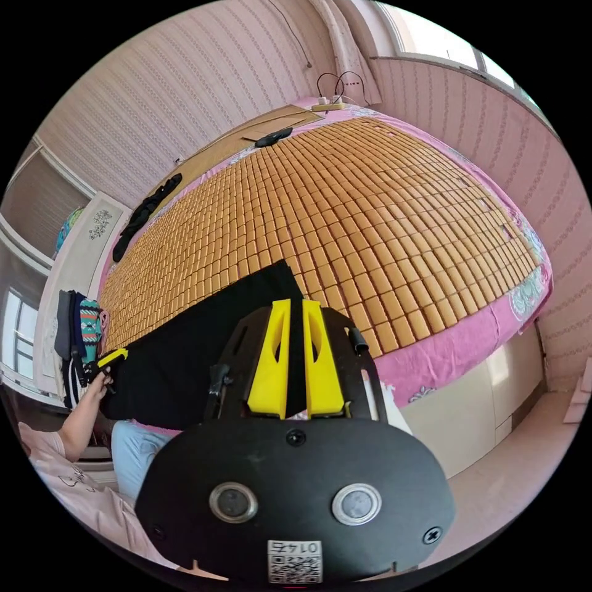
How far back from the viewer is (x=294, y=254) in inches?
13.29

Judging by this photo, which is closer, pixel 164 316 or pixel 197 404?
pixel 197 404

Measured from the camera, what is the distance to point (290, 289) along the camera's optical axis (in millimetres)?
296

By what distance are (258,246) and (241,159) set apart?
0.639 metres

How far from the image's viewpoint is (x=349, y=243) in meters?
0.304

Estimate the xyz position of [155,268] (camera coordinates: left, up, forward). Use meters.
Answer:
(0.577, 0.134, 0.548)

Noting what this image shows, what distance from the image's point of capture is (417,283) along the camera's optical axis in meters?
0.241

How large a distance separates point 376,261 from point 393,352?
153 millimetres

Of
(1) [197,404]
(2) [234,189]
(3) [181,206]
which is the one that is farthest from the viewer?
(3) [181,206]

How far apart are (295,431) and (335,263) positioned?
0.934 feet

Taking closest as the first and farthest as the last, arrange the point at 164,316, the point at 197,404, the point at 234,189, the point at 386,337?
the point at 386,337
the point at 197,404
the point at 164,316
the point at 234,189

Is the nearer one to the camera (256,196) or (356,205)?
(356,205)

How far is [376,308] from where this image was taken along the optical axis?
254mm

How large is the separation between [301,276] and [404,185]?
0.342 m

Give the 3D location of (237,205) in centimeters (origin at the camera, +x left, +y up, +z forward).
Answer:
(19.0, 30.4, 47.5)

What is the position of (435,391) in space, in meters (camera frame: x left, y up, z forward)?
(-0.232, -0.150, 0.212)

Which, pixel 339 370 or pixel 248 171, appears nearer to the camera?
pixel 339 370

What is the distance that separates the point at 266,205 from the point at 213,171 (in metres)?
0.632

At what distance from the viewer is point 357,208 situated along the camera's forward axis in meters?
0.324

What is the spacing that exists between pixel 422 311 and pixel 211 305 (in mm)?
394

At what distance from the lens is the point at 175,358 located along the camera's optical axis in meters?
0.337

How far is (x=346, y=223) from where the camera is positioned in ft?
1.050

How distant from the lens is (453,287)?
217 millimetres
